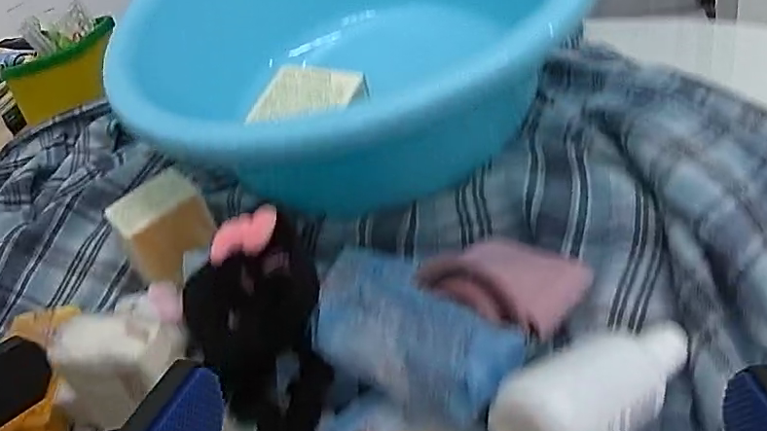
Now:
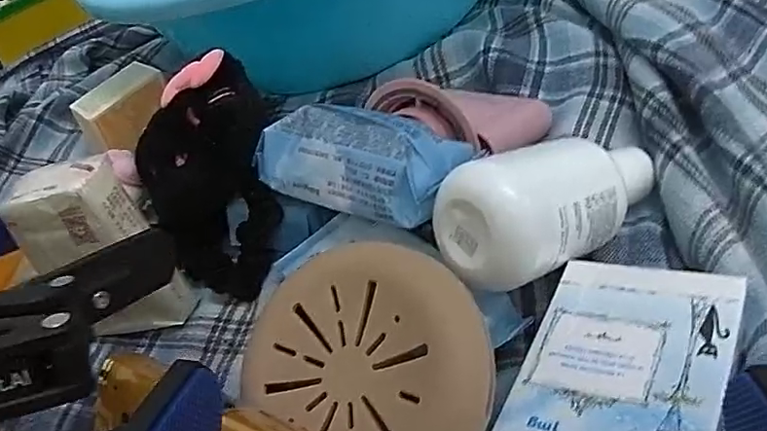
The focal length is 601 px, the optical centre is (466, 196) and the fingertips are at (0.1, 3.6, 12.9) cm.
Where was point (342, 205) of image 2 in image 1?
[400, 390]
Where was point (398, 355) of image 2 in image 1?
out of view
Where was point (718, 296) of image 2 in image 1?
out of view
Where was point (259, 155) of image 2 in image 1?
[313, 323]
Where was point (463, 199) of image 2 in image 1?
[520, 413]
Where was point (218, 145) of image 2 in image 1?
[271, 311]
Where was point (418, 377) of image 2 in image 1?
out of view
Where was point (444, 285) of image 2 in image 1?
out of view
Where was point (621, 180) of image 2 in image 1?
[660, 375]
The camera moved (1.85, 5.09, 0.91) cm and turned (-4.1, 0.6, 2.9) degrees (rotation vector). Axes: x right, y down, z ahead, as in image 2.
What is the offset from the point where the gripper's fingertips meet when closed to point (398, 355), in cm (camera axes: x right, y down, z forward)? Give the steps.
Match in image 1: out of view, so can't triangulate
Depth by eye ≈ 15.4 cm
Right of the camera = (x − centre x) × depth ÷ focal length = (398 − 466) × 15.4 ÷ 601 = -1.7 cm
Down from the camera = (y − centre y) × depth ÷ focal length = (355 − 196) × 15.4 ÷ 601 = 4.1 cm
Offset = (right, down, depth) − fingertips = (-1.7, 4.1, 15.4) − (0.1, 3.6, 12.9) = (-1.8, 0.5, 2.5) cm
Would the fingertips close on that exact spot? no
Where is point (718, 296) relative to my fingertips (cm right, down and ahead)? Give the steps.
Match in image 1: out of view, so can't triangulate
Depth by eye ≈ 14.9 cm
Right of the camera ≈ 6.7 cm
Down from the camera ≈ 2.7 cm
Offset = (right, down, depth) − fingertips = (6.7, 2.7, 14.9) − (0.1, 3.6, 12.9) = (6.6, -0.9, 2.0) cm
Would the fingertips close on that exact spot? no
